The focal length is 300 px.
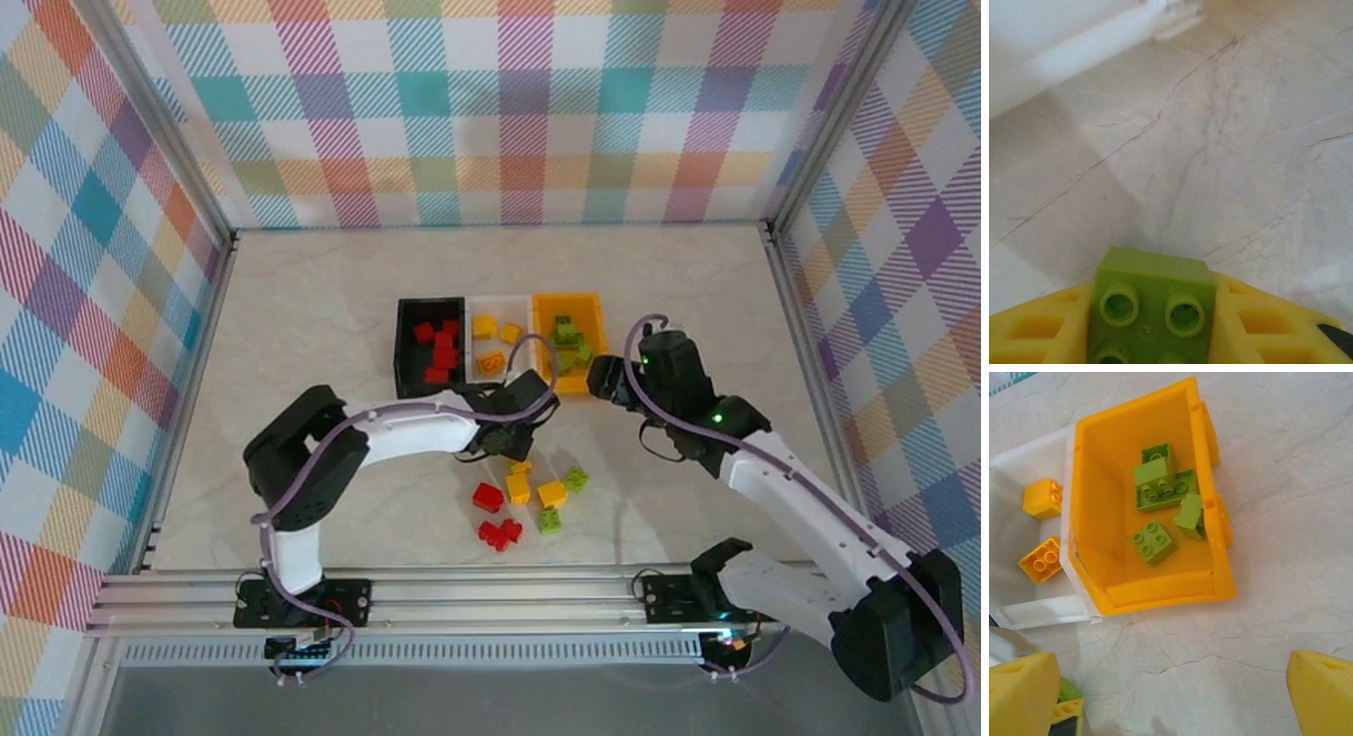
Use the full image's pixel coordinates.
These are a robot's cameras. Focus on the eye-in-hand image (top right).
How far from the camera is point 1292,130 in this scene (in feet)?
0.348

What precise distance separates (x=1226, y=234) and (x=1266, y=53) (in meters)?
0.064

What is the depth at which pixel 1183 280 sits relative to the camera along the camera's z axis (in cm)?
7.7

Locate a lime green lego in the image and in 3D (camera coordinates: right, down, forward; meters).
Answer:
(1153, 282), at (-0.005, 0.026, 0.076)

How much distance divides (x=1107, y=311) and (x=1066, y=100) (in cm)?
7.1

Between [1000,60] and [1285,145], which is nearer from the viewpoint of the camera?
[1000,60]

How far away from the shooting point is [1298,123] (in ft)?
0.348

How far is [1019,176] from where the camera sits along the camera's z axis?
0.103 metres

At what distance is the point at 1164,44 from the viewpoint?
0.104 metres

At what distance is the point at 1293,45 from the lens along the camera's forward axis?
105 mm

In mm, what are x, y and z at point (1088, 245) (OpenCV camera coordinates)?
(-30, 23, 104)

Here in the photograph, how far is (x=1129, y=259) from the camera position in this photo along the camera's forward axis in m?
0.087

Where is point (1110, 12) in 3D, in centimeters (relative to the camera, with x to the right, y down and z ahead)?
(-1.4, -4.0, 6.8)

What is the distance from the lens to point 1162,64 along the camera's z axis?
10.4 centimetres

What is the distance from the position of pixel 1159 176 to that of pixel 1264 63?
0.053 m

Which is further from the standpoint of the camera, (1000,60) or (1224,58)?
(1224,58)

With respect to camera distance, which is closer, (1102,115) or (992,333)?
(992,333)

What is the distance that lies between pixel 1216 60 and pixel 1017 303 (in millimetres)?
113
